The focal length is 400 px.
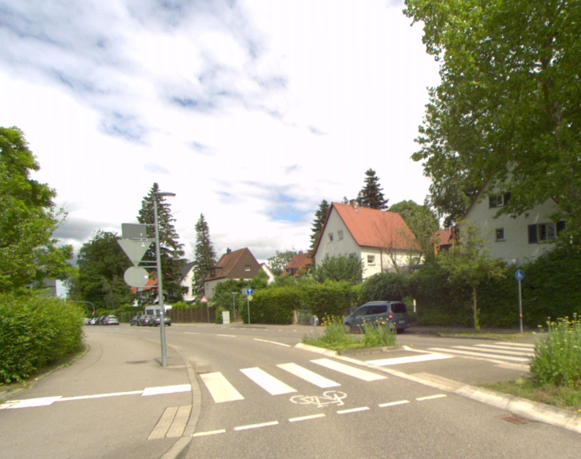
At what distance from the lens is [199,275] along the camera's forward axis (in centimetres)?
8108

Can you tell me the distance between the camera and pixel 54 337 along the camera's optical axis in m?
13.9

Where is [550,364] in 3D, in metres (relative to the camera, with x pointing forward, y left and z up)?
(5.24, -4.01, -2.01)

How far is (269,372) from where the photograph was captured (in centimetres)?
1100

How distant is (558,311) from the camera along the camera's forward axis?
15203 millimetres

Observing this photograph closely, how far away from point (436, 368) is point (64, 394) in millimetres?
8577

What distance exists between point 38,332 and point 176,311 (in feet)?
168

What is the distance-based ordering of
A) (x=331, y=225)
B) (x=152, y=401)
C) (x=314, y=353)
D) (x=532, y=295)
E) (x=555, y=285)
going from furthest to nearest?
(x=331, y=225)
(x=532, y=295)
(x=555, y=285)
(x=314, y=353)
(x=152, y=401)

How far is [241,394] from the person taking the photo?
8538 millimetres

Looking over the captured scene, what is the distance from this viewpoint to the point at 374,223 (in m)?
42.4

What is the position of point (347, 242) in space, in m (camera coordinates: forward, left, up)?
(40.12, -5.86, -1.11)

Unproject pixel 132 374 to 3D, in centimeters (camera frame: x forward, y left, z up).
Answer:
(1200, 422, -406)

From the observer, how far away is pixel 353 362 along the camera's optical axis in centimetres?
1117

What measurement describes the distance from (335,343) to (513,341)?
688 centimetres

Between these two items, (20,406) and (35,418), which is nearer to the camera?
(35,418)

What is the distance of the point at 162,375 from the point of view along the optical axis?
1171 cm

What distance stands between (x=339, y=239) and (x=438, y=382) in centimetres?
3377

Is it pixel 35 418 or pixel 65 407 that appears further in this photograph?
pixel 65 407

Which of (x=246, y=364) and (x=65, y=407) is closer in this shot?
(x=65, y=407)

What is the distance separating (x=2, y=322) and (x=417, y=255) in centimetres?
3705

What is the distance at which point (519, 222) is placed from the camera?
25.8 meters

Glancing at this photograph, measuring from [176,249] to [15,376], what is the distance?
76.2 m

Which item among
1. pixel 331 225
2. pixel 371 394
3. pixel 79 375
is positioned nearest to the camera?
pixel 371 394
